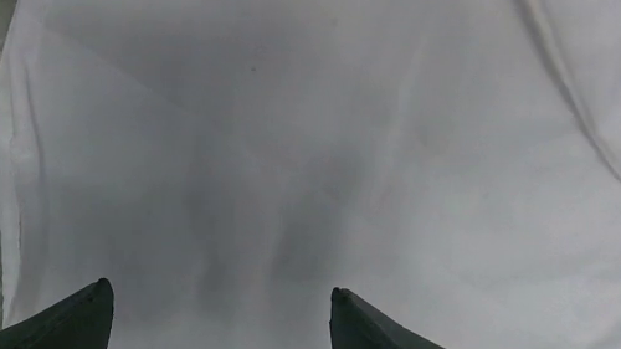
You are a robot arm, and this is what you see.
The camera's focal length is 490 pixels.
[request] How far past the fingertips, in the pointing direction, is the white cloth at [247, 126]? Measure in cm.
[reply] 3.8cm along the approach axis.
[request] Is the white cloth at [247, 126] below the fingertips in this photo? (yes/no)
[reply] No.
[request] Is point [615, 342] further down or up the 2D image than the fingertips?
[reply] In the 2D image, point [615, 342] appears further down.
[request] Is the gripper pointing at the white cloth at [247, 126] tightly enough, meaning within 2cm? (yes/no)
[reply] no
